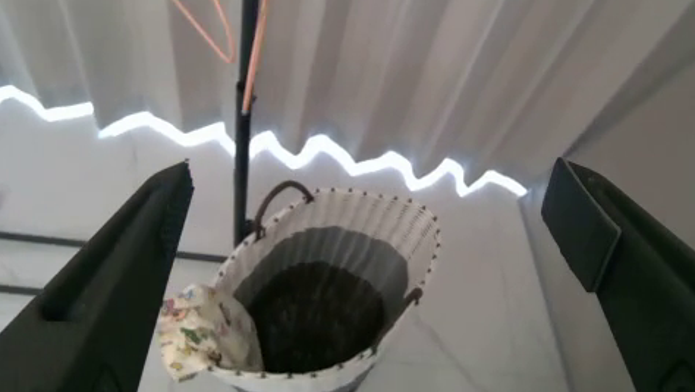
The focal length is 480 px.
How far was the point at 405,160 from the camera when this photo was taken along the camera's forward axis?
1.595m

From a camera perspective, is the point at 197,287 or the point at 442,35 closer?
the point at 197,287

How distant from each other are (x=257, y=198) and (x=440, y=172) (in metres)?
0.614

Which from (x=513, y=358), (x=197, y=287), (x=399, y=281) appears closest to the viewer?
(x=197, y=287)

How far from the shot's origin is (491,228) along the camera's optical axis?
1538 millimetres

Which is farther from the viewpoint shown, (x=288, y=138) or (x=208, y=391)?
(x=288, y=138)

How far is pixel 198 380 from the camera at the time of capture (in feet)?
3.683

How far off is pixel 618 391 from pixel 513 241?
20.04 inches

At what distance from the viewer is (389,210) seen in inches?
40.35

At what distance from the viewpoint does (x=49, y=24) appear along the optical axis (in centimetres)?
118.3

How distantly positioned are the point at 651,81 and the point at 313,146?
97.0 centimetres

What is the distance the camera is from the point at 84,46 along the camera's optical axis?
119.6cm

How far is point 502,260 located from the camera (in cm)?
148.9

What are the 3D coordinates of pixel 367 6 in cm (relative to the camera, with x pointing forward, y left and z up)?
(112.4, -4.7, 45.3)

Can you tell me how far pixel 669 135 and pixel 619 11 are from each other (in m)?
0.335

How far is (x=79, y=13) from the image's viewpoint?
1.133m

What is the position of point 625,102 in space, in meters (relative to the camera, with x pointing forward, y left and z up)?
(1.310, -0.765, 0.259)

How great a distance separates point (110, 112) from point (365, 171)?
2.642ft

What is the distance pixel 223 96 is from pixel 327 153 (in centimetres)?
38.5

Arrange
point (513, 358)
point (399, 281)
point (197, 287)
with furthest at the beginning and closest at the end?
1. point (513, 358)
2. point (399, 281)
3. point (197, 287)

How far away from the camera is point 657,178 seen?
1194mm

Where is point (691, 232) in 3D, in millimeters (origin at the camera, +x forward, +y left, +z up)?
(1081, -778, -83)

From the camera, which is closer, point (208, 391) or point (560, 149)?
point (208, 391)
